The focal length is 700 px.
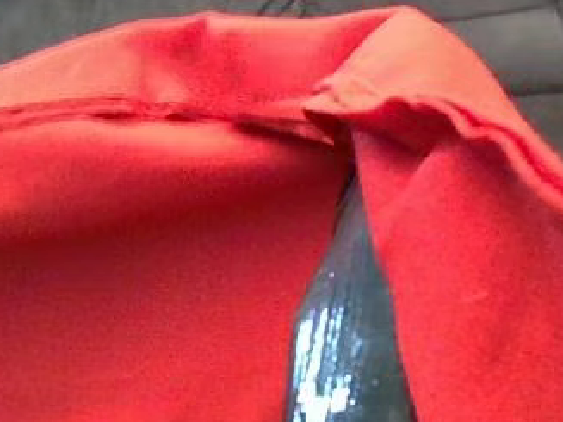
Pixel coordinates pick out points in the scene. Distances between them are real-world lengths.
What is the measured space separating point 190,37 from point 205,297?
0.04 meters

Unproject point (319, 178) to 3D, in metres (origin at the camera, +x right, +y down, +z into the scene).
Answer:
(0.005, -0.004, 0.092)

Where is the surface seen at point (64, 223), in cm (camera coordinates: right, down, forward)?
(-2.8, 0.1, 9.3)

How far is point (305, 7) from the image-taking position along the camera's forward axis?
102.2 cm

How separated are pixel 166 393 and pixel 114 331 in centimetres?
1.1

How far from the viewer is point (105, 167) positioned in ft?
0.29

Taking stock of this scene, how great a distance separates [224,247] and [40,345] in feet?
0.10

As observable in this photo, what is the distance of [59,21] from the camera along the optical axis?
1105 mm

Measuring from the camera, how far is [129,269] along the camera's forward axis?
0.10 metres

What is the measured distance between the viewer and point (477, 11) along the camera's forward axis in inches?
37.00

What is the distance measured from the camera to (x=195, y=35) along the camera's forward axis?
9.7 centimetres

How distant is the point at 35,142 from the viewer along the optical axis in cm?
8.6

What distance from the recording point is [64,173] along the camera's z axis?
8.9cm

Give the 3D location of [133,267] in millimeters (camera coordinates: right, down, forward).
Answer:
(-20, 7, 97)

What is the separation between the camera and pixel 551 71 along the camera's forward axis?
924 millimetres

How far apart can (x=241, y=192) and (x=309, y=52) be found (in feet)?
0.07
